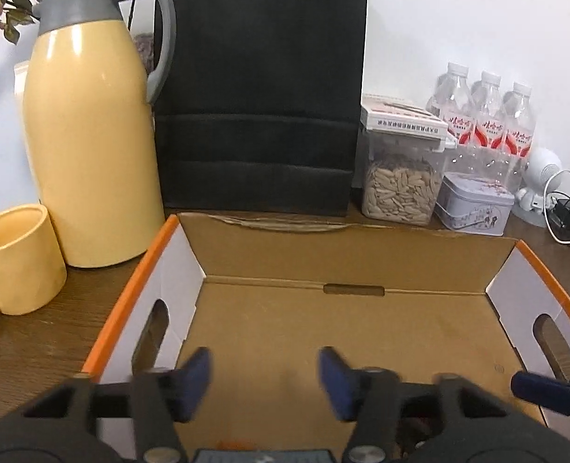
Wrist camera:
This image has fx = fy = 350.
- From the open cardboard box at column 362, row 256, how far is the black paper bag at column 263, row 88?
- 0.232 metres
- From the yellow mug at column 11, row 265, how far is the yellow thermos jug at column 90, row 144?
- 0.133 metres
- From the spot at pixel column 174, row 295, how far is the spot at pixel column 432, row 267?
- 0.228 metres
